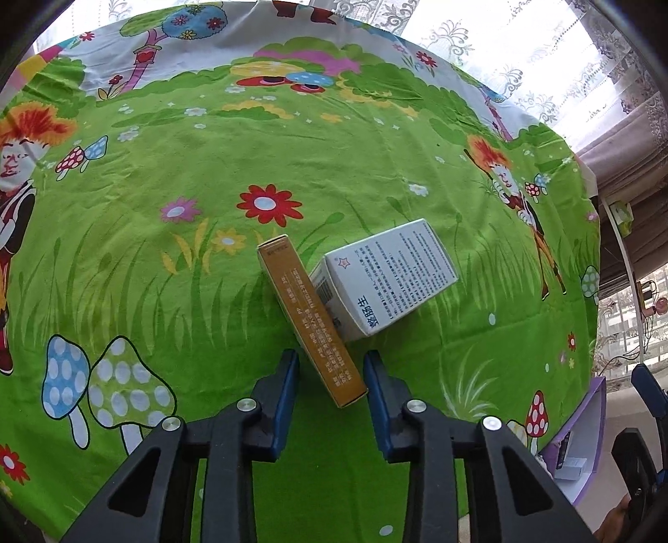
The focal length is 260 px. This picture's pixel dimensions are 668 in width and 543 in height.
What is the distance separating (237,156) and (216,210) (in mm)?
50

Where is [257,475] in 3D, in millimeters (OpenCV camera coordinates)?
(-37, 95, 104)

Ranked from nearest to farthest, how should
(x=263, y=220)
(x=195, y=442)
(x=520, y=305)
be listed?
(x=195, y=442) → (x=263, y=220) → (x=520, y=305)

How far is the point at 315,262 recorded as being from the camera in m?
0.150

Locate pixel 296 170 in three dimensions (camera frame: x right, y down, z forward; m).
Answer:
(-0.023, -0.085, 0.169)

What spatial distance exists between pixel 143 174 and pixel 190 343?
0.407ft

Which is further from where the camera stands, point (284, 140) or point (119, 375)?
point (284, 140)

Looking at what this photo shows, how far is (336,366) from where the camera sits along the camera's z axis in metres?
0.104

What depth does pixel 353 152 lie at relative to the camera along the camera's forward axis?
0.634 feet

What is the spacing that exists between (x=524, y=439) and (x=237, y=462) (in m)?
0.255

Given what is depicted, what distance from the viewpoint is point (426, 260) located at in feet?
0.404

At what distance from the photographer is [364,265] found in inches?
4.34

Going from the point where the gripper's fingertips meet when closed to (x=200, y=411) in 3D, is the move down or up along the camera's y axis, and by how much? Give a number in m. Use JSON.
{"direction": "down", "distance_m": 0.026}

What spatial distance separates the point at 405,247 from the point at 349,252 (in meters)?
0.031

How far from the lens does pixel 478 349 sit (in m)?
0.169

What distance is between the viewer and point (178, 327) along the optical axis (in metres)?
0.115

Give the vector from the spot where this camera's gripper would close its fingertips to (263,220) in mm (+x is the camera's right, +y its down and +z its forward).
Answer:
(-39, -76, 18)

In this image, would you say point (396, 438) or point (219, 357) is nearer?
point (396, 438)

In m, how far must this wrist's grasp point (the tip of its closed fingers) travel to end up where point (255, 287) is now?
0.053

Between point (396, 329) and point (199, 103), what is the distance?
0.251 m

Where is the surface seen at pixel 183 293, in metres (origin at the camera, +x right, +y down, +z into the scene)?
(-0.078, 0.002, 0.121)

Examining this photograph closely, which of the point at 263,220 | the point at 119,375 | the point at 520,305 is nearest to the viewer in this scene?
the point at 119,375

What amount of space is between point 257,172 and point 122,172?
4.20 inches

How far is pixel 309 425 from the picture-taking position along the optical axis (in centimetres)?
12.1

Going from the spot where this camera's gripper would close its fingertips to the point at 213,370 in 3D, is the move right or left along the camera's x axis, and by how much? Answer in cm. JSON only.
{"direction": "left", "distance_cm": 5.7}

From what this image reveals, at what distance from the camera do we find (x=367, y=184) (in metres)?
0.184

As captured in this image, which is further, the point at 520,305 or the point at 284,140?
the point at 520,305
